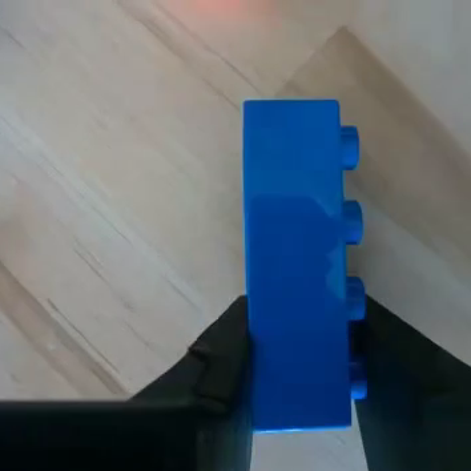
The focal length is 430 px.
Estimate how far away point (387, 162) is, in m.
0.12
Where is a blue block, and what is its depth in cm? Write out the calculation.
Position in the image: (301, 148)
Edge pixels: (298, 101), (310, 429)
Span in pixels = √((310 − 298)² + (429 − 101)²) = 328 px
True span ≈ 6.6 cm
Distance from the camera = focal length × true span / span in pixels = 430 × 6.6 / 328 = 8.7 cm
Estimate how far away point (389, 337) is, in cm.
8.2
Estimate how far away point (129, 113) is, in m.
0.12
